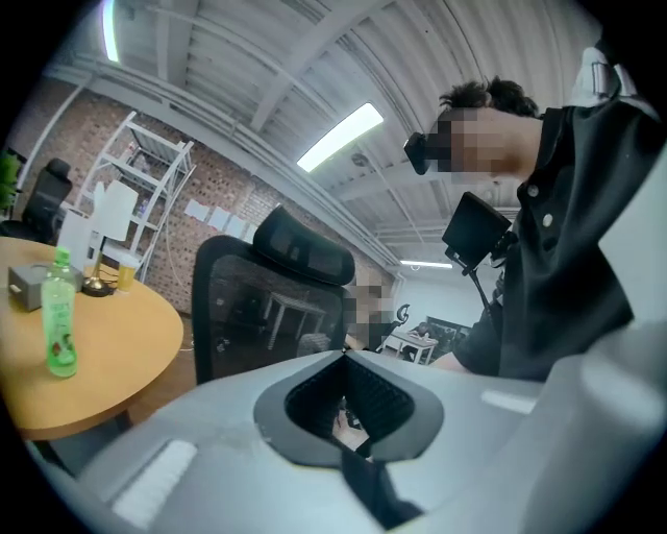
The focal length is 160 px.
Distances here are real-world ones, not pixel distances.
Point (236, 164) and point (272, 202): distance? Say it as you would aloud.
Eighty-four centimetres
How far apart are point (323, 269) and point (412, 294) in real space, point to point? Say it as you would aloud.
Four hundred thirty-six centimetres
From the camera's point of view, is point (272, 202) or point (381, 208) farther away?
Point (381, 208)
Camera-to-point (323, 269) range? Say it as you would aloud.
Forty-eight centimetres
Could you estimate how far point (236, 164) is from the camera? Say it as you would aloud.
One hundred eighty-eight centimetres
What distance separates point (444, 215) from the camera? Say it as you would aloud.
Two hundred thirty centimetres
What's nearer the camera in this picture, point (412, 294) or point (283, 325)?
Point (283, 325)
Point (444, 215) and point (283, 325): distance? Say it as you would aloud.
Two hundred ninety-three centimetres
